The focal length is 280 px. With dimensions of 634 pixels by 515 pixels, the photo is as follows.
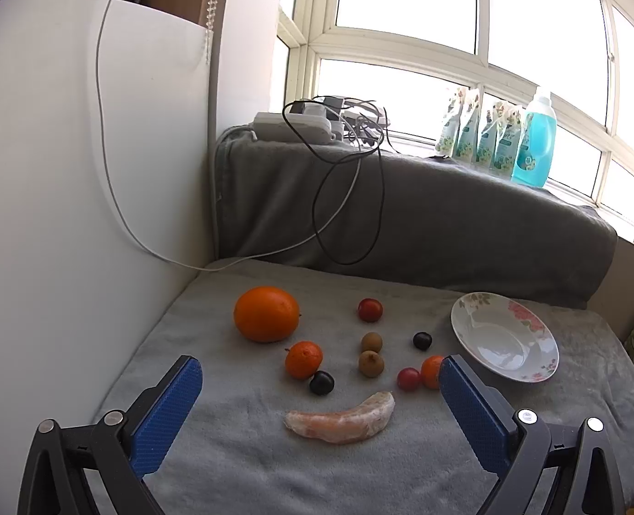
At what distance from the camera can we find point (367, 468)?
185mm

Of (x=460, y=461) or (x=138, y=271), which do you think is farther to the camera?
(x=138, y=271)

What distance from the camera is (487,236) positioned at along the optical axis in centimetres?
40.9

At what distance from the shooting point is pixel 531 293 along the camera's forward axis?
433 mm

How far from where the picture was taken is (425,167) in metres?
0.381

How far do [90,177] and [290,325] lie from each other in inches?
10.26

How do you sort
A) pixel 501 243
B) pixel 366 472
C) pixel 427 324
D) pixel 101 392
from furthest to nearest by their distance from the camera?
pixel 501 243 > pixel 427 324 > pixel 101 392 > pixel 366 472

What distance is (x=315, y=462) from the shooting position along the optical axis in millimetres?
190

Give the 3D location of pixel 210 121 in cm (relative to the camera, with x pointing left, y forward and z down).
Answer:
(16.8, 38.6, -21.7)

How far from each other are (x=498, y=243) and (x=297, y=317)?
0.360 m

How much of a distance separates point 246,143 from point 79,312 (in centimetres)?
32.9

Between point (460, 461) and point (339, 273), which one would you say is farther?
point (339, 273)

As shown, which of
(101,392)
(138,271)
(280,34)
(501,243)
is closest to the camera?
(101,392)

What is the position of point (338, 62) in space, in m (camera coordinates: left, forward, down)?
(-0.083, 0.960, -0.813)

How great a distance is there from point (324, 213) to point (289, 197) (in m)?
0.060

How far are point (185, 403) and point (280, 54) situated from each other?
1.065 metres

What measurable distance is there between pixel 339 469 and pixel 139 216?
0.327 m

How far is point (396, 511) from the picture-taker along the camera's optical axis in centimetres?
14.6

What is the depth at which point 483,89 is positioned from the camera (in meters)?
0.872

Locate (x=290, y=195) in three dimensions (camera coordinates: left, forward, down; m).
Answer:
(0.041, 0.422, -0.094)

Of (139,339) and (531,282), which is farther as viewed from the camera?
(531,282)

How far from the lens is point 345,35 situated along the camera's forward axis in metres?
0.844

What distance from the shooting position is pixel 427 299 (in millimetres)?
409
